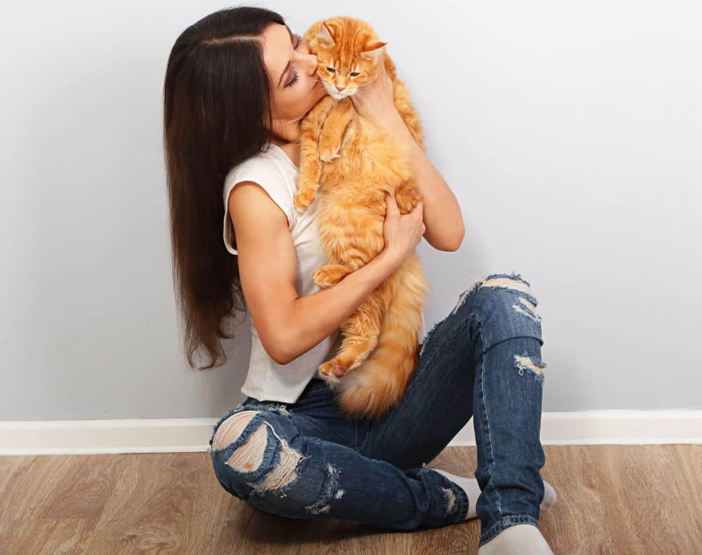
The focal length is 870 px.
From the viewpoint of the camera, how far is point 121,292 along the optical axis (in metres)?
2.09

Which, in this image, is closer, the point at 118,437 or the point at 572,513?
the point at 572,513

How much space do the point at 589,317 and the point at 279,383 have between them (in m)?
0.79

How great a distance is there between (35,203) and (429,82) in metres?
0.95

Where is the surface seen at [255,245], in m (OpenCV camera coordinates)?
(-0.17, -0.06, 1.59)

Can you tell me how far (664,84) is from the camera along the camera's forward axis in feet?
6.25

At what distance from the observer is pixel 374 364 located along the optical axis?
5.46ft

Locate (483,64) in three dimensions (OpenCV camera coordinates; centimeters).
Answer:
(29, -46, 189)

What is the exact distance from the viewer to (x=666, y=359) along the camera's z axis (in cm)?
208

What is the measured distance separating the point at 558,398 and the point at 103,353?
44.0 inches

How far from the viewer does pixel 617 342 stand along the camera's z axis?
2077 mm

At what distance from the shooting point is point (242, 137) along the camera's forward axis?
1623 mm

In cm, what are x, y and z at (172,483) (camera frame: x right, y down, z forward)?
(-41, 47, 200)

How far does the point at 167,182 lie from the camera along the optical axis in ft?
5.71

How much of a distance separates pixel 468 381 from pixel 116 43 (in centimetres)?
105

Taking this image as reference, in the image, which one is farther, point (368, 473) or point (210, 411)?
point (210, 411)

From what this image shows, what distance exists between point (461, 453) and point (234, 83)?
105 cm

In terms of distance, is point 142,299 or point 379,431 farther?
point 142,299

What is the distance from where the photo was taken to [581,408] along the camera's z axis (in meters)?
2.12

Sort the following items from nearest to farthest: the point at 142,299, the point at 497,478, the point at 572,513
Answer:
the point at 497,478 → the point at 572,513 → the point at 142,299

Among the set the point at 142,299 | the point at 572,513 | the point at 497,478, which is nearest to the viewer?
the point at 497,478

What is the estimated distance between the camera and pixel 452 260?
2.04 m

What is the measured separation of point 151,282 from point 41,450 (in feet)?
1.71
